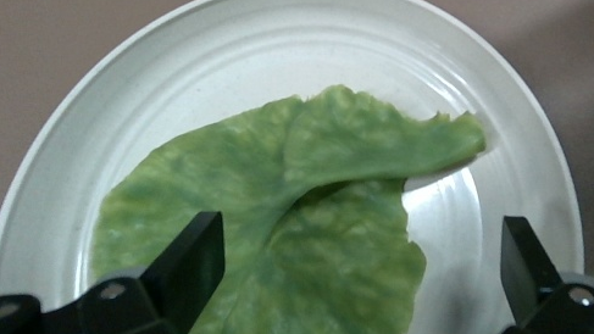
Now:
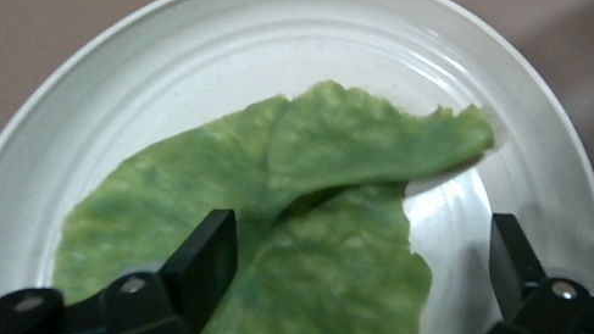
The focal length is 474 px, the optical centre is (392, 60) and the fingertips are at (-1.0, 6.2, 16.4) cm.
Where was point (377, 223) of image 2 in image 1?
[379, 213]
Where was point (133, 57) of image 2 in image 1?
[161, 56]
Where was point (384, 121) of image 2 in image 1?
[388, 123]
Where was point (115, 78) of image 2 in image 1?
[144, 74]
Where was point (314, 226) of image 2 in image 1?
[322, 214]
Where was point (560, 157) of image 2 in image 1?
[543, 163]
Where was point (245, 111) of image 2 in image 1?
[262, 109]
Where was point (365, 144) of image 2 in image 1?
[371, 144]
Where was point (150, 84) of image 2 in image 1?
[176, 80]
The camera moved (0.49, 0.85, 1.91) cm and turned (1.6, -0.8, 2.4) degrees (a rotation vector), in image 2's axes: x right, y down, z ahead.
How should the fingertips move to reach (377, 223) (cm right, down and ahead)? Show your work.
Same point in image 1: (379, 213)
Lens distortion: small
With the camera's turn undone = (379, 213) rotated by (-1.6, 0.8, -2.4) degrees = (392, 228)
Shift in x = 392 - 377 = 15 px
Pixels from centre = 392 - 392 = 0 px
Depth = (focal length * move right - pixels from centre * move ahead) / shift = (474 * 0.49 - 0 * 1.91) / 15 = (232.26 - 0) / 15 = 232.26 / 15 = 15.5 cm
Right of the camera = (x - centre x) * depth / focal length = (377 - 392) * 15.5 / 474 = -0.5 cm
Down from the camera = (y - centre y) * depth / focal length = (223 - 60) * 15.5 / 474 = 5.3 cm
From the fingertips = (right, down, depth) - fingertips = (-0.5, 5.3, 15.5) - (-1.0, 6.2, 16.4) = (0.5, -0.9, -0.9) cm
Between the fingers? yes
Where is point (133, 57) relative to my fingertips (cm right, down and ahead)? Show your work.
Same point in image 1: (161, 56)
Lens distortion: small
With the camera's turn undone = (161, 56) rotated by (-1.6, 0.8, -2.4) degrees = (169, 79)
Shift in x = 169 - 133 = 36 px
Pixels from centre = 169 - 392 = -223 px
Depth = (focal length * move right - pixels from centre * move ahead) / shift = (474 * 0.49 - (-223) * 1.91) / 36 = (232.26 - (-425.93)) / 36 = 658.19 / 36 = 18.3 cm
Right of the camera = (x - centre x) * depth / focal length = (133 - 392) * 18.3 / 474 = -10.0 cm
Down from the camera = (y - centre y) * depth / focal length = (57 - 60) * 18.3 / 474 = -0.1 cm
From the fingertips = (right, down, depth) - fingertips = (-10.0, -0.1, 18.3) - (-1.0, 6.2, 16.4) = (-9.0, -6.3, 1.9) cm
Between the fingers? no
